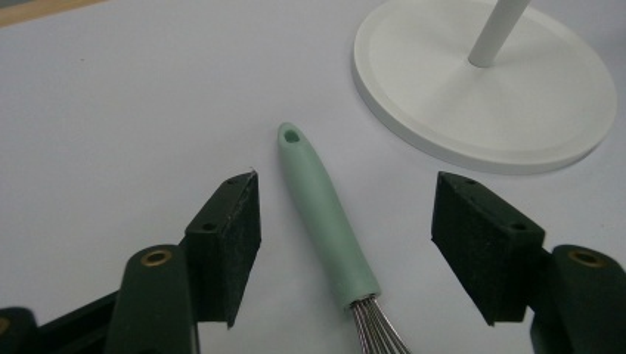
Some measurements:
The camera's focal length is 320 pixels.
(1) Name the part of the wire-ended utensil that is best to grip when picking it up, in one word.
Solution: Handle
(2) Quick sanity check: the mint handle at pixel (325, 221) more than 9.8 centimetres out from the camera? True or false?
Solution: true
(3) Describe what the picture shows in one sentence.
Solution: A pale green-handled utensil with metal wires lies between two dark gripper fingers on a white surface, near a round white base with an upright pole.
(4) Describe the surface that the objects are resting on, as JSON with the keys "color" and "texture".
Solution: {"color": "white", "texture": "smooth"}
